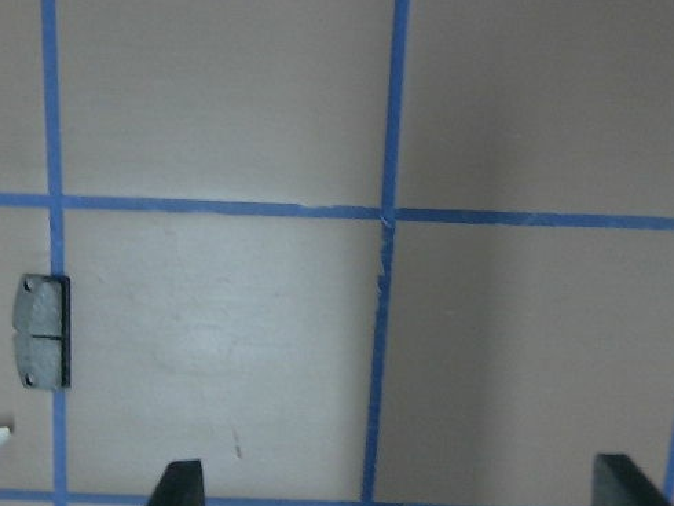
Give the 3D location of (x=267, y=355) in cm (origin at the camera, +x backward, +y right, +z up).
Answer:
(-49.8, -5.3, -7.9)

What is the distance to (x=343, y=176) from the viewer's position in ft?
1.518

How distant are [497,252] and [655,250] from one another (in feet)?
0.391

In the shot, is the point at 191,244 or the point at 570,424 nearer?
the point at 191,244

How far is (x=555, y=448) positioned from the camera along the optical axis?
52.1cm

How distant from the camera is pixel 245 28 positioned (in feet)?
1.431

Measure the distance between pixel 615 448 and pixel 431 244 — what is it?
0.764ft

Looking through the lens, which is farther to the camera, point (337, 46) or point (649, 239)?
point (649, 239)

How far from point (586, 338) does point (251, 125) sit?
0.301 metres

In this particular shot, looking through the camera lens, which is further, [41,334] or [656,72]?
[41,334]

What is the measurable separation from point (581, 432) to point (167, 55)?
0.427 metres

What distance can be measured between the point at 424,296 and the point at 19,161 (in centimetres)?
30.8

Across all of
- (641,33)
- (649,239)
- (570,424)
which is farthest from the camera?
(570,424)

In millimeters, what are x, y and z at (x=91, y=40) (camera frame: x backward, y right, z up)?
(-439, -167, 145)

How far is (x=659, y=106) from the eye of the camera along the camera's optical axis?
44.8cm

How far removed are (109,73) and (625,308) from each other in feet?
1.361

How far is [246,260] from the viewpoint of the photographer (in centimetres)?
47.9

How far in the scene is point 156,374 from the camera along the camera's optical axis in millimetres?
502

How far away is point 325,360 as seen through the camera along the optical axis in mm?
499

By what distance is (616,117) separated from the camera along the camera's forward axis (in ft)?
1.476

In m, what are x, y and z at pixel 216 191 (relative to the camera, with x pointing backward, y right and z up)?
(-0.466, -0.087, 0.044)

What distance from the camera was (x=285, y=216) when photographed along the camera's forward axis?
1.541 feet

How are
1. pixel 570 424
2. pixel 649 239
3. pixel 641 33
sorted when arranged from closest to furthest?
pixel 641 33
pixel 649 239
pixel 570 424
